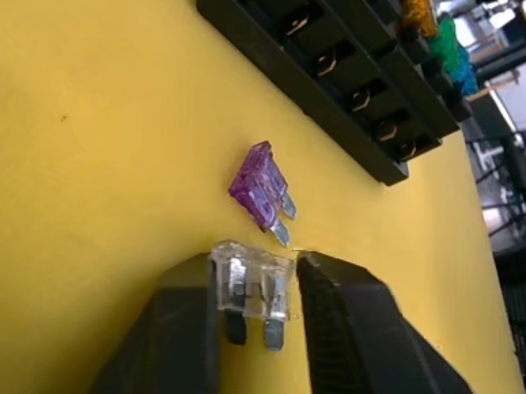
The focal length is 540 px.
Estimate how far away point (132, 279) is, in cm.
8.2
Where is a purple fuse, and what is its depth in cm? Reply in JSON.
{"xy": [261, 188], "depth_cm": 11.3}
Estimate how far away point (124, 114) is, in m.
0.093
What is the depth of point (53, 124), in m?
0.080
